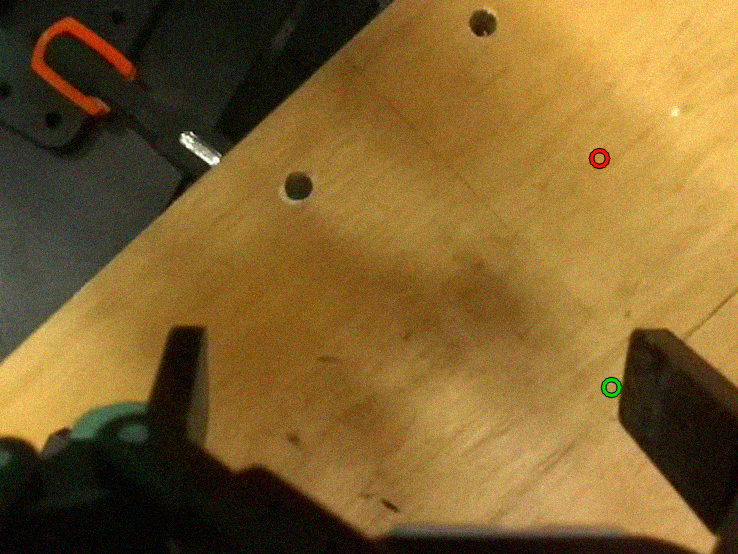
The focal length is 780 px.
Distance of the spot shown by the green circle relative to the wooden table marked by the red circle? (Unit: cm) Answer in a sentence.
It's about 7.2 cm.
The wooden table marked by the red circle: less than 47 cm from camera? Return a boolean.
True
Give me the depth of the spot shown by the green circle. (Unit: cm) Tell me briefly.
25.7 cm.
